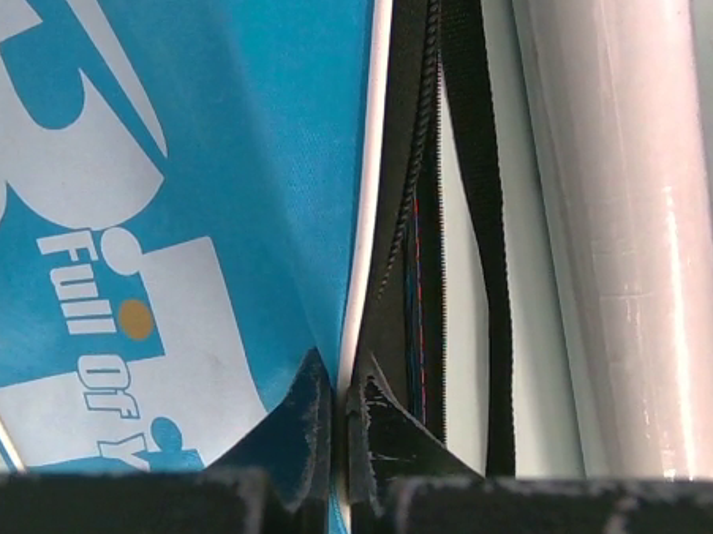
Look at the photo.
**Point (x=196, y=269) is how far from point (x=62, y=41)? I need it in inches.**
2.6 in

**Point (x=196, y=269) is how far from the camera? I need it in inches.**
6.5 in

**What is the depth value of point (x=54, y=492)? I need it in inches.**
1.3 in

